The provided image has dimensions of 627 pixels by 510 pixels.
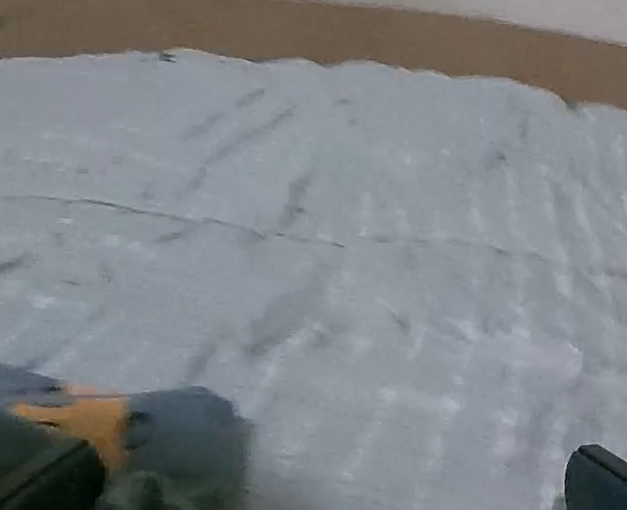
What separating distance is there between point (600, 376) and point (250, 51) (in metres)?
0.76

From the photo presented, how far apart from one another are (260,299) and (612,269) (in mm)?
159

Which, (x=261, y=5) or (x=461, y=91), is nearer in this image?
(x=461, y=91)

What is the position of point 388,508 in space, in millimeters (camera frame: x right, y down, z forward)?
(20, 68, 182)

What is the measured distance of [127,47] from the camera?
0.92 m

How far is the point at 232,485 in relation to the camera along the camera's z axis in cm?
17.2

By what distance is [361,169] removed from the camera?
1.287 feet

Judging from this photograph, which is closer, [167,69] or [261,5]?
[167,69]

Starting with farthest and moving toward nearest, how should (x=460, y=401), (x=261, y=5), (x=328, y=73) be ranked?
1. (x=261, y=5)
2. (x=328, y=73)
3. (x=460, y=401)

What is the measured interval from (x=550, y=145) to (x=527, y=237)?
123mm

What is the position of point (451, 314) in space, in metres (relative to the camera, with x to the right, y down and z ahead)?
(0.053, 0.023, 0.271)

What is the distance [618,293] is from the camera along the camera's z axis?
0.29 m

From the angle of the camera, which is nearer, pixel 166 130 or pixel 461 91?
pixel 166 130

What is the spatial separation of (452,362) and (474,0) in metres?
1.21

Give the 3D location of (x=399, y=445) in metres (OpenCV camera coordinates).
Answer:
(0.025, 0.056, 0.206)

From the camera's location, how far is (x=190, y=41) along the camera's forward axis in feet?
3.13

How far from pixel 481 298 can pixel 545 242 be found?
6.4cm

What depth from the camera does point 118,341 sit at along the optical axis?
248 millimetres

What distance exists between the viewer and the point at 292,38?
3.213 feet

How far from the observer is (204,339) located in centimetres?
25.2

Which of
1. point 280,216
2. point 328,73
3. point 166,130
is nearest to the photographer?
point 280,216

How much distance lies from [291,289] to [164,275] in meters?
0.05

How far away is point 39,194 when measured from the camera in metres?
0.36
